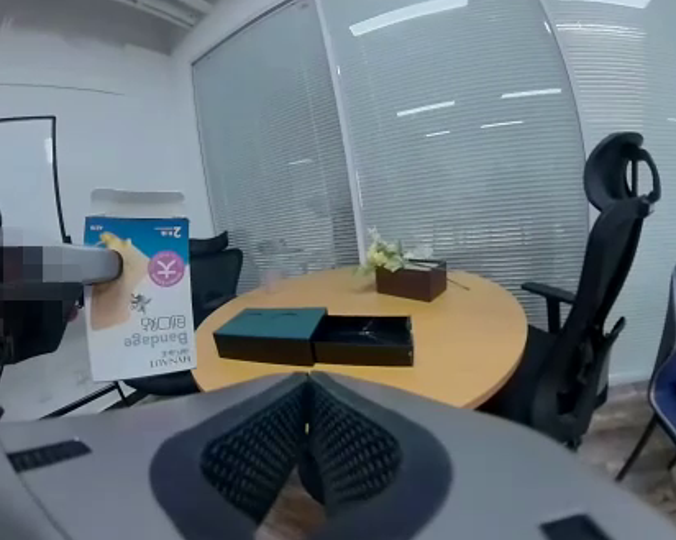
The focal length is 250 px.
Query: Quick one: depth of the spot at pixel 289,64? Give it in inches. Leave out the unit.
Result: 44.0
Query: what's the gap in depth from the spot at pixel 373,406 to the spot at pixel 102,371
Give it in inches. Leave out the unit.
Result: 2.2
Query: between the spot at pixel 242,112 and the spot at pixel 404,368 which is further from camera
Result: spot at pixel 242,112
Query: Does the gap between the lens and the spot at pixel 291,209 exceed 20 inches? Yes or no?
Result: Yes
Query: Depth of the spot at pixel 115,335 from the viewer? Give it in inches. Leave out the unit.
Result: 5.7
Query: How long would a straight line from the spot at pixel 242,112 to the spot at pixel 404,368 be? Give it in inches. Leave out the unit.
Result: 63.9
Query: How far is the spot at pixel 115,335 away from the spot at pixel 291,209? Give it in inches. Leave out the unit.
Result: 51.2
